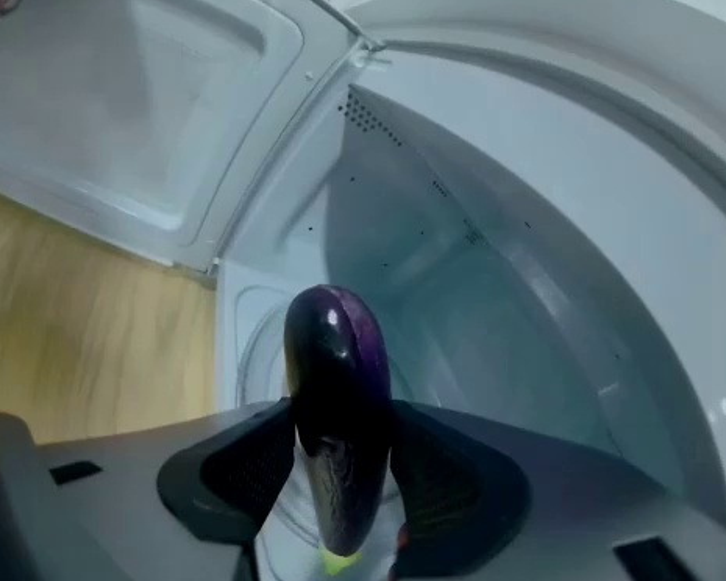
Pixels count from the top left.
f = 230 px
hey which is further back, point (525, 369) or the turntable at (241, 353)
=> point (525, 369)
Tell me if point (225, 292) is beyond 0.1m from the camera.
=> yes
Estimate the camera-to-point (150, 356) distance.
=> 0.145m
